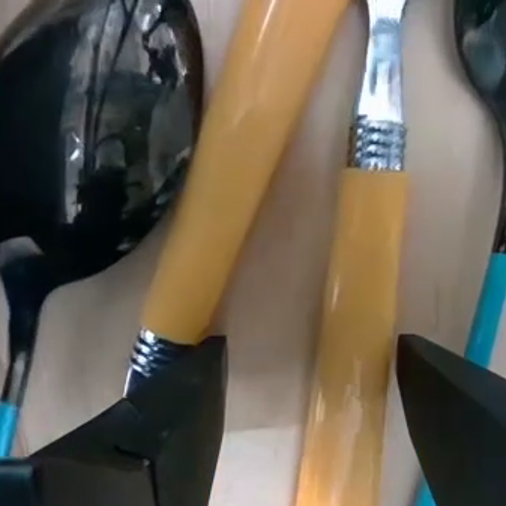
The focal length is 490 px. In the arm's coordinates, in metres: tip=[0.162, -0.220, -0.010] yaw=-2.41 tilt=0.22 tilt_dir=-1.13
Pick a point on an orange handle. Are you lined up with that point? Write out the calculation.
Orange handle: pixel (337, 500)
Going straight down, the gripper lands at: (316, 358)
Error right in the picture ≈ 0.004 m
Error up in the picture ≈ -0.032 m
Picture right, in the arm's axes = (cos(yaw), sin(yaw)) = (cos(-2.41), sin(-2.41)) = (-0.744, -0.668)
Picture up, in the arm's axes = (-sin(yaw), cos(yaw)) = (0.668, -0.744)
Move = error right × picture right + error up × picture up = 0.004 × (-0.744, -0.668) + (-0.032) × (0.668, -0.744) = (-0.024, 0.021) m
Target = tip + move = (0.162, -0.220) + (-0.024, 0.021) = (0.138, -0.199) m
Distance to move = √((-0.024)² + 0.021²) = 0.032 m
Lined up (within 0.02 m)? 0.032 ≥ 0.02, so no
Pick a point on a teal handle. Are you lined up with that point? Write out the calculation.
Teal handle: pixel (3, 428)
Going straight down, the gripper lands at: (316, 358)
Error right in the picture ≈ -0.069 m
Error up in the picture ≈ -0.012 m
Picture right, in the arm's axes = (cos(yaw), sin(yaw)) = (cos(-2.41), sin(-2.41)) = (-0.744, -0.668)
Picture up, in the arm's axes = (-sin(yaw), cos(yaw)) = (0.668, -0.744)
Move = error right × picture right + error up × picture up = -0.069 × (-0.744, -0.668) + (-0.012) × (0.668, -0.744) = (0.043, 0.055) m
Target = tip + move = (0.162, -0.220) + (0.043, 0.055) = (0.205, -0.165) m
Distance to move = √(0.043² + 0.055²) = 0.070 m
Lined up (within 0.02 m)? 0.070 ≥ 0.02, so no
